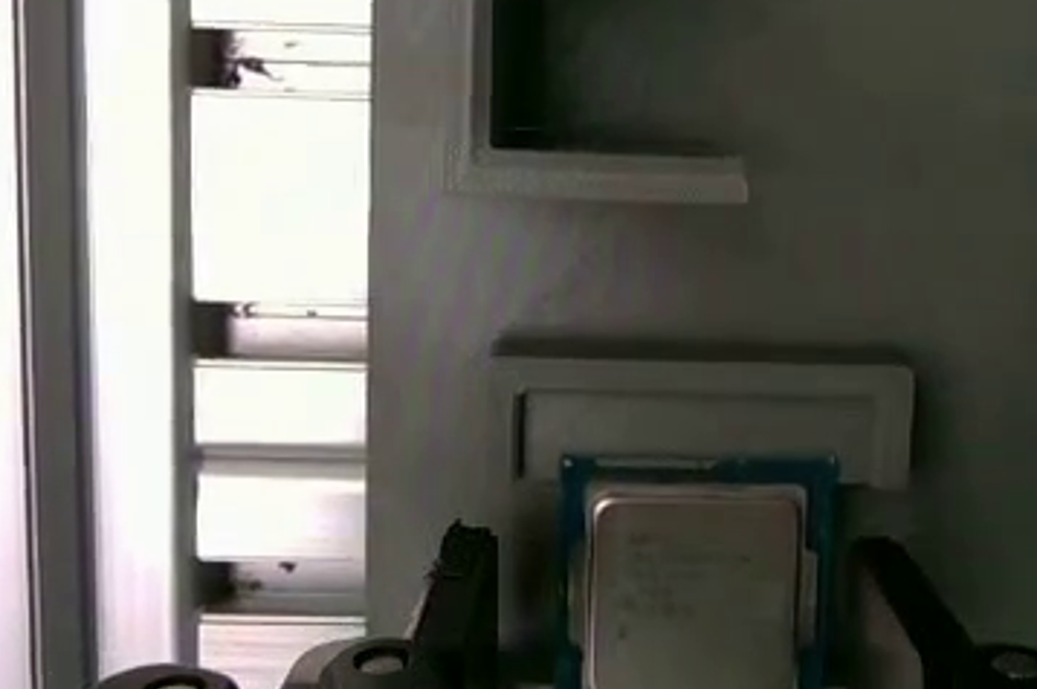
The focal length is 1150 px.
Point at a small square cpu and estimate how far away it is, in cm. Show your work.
Pixel: (693, 557)
Edge pixels: (561, 582), (828, 587)
Size in pixels = √((828 − 561)² + (587 − 582)²) = 267 px
Physical size ≈ 3.6 cm
Distance = focal length × physical size / size in pixels = 1150 × 3.6 / 267 = 15.5 cm
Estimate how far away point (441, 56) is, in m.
0.159
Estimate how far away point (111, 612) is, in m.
0.175
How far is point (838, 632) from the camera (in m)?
0.157
